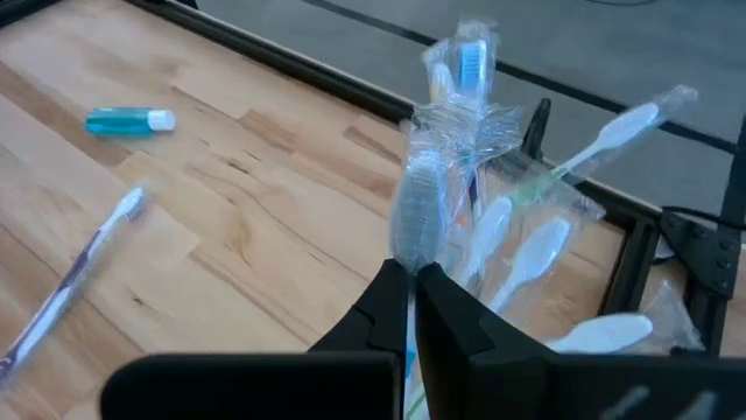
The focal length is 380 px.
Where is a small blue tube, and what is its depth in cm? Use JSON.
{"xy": [110, 121], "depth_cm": 41.8}
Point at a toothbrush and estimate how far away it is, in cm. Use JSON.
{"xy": [131, 205], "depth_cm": 35.9}
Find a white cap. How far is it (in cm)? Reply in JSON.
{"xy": [161, 118], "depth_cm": 41.8}
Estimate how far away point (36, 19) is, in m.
0.571
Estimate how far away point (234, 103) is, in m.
0.458
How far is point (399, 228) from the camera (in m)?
0.101
